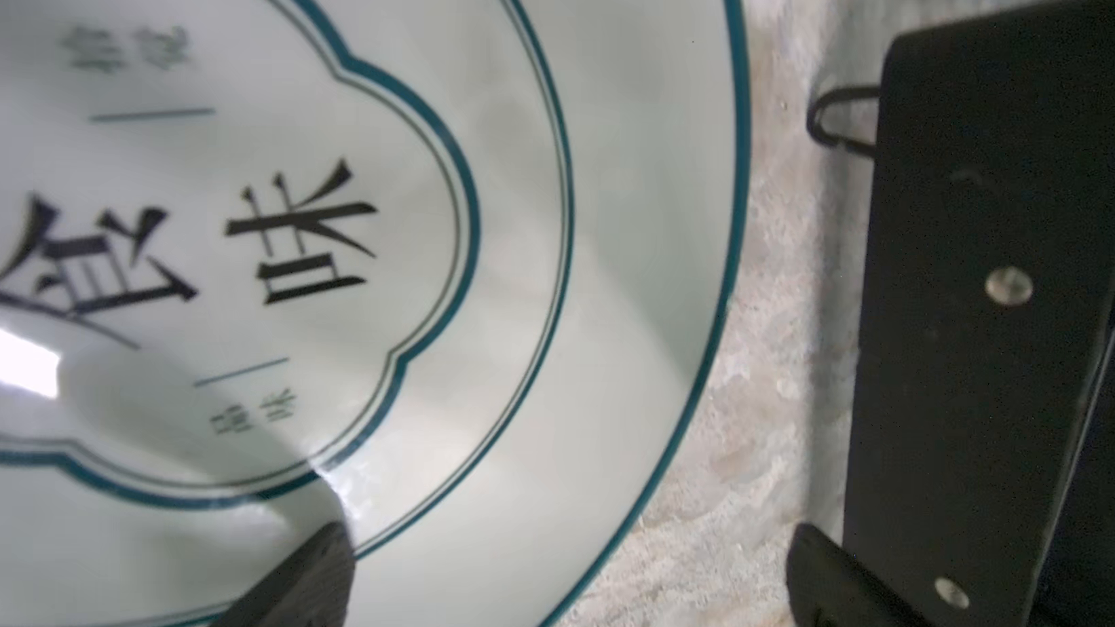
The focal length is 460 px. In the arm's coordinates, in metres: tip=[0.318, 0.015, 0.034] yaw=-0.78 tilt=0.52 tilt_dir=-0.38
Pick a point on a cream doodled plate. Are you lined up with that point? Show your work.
Cream doodled plate: pixel (338, 137)
Where the gripper would land: (504, 455)
Gap right in the picture ≈ -0.031 m
Gap up in the picture ≈ 0.077 m
Picture right, in the arm's axes = (cos(yaw), sin(yaw)) = (cos(-0.78), sin(-0.78)) = (0.711, -0.703)
Picture up, in the arm's axes = (-sin(yaw), cos(yaw)) = (0.703, 0.711)
Move = gap right · picture right + gap up · picture up = -0.031 · (0.711, -0.703) + 0.077 · (0.703, 0.711) = (0.032, 0.077) m
Target = tip + move = (0.318, 0.015) + (0.032, 0.077) = (0.350, 0.092) m
Length of the move = √(0.032² + 0.077²) = 0.083 m
Lined up (within 0.02 m)? 0.083 ≥ 0.02, so no
